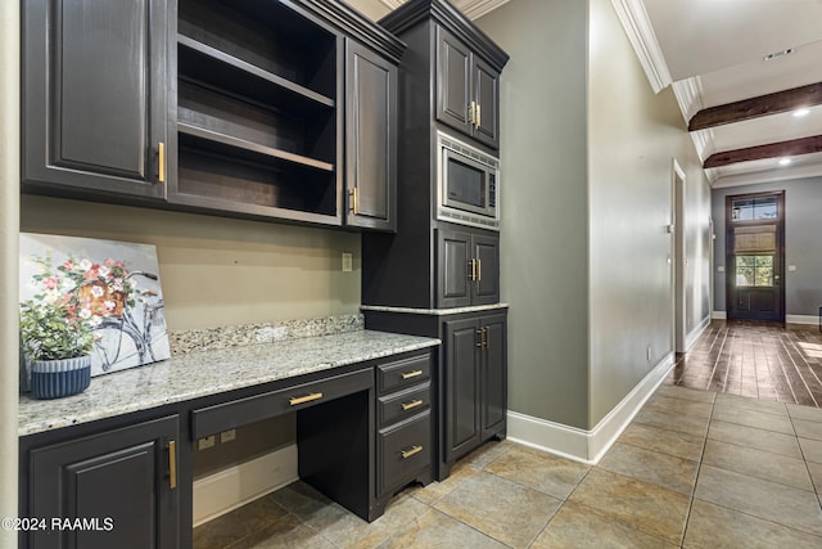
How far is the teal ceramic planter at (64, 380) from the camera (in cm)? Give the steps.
Endpoints: (29, 381), (91, 375)
Real span ~ 17.9 cm
Span in pixels = sqrt((91 - 29)**2 + (381 - 375)**2) = 62 px
Focal length ~ 370 px
Distance = focal length * real span / span in pixels = 370 * 17.9 / 62 = 106.8 cm
